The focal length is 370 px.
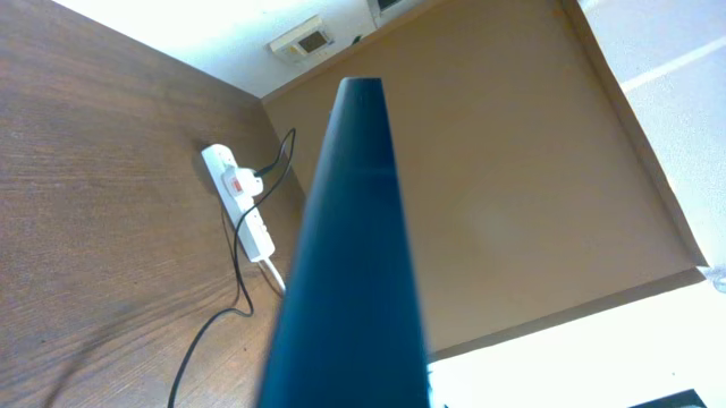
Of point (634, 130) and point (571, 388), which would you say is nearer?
point (634, 130)

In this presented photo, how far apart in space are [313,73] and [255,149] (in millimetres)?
288

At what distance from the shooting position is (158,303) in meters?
0.40

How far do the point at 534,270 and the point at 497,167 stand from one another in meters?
0.26

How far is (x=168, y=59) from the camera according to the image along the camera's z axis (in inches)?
25.40

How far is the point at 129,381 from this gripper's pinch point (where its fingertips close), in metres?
0.34

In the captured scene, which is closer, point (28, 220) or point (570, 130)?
point (28, 220)

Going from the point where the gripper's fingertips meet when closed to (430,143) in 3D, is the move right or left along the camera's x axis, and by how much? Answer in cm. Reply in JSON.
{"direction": "right", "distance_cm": 16.7}

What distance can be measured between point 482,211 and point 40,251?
2.686 feet

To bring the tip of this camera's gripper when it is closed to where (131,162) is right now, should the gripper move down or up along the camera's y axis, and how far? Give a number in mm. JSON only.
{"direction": "up", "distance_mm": 86}

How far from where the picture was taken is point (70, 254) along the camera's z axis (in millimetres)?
331

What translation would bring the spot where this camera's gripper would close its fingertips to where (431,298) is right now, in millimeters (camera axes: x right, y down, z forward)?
(173, 205, 841)

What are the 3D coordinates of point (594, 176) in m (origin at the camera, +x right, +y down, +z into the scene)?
(0.538, -0.066, 0.852)

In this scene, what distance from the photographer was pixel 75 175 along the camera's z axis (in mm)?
372

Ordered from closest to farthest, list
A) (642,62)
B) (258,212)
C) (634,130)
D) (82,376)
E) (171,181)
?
(82,376) → (171,181) → (258,212) → (634,130) → (642,62)

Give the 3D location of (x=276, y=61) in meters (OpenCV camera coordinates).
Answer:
(-0.202, -0.330, 0.848)

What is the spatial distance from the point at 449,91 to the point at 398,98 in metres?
0.13

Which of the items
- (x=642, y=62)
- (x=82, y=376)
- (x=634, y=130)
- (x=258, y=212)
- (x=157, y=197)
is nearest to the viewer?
(x=82, y=376)

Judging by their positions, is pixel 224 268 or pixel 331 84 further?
pixel 331 84

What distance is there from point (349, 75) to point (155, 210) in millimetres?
652

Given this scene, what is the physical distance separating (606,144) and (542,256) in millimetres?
297

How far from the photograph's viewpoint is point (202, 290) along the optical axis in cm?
46.9

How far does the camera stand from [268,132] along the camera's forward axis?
961 mm

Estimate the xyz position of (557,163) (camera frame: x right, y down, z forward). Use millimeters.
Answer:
(457, -97, 866)

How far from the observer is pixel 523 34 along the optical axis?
0.86 metres

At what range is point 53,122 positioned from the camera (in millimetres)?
375

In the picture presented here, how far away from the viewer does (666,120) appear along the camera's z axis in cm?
86.2
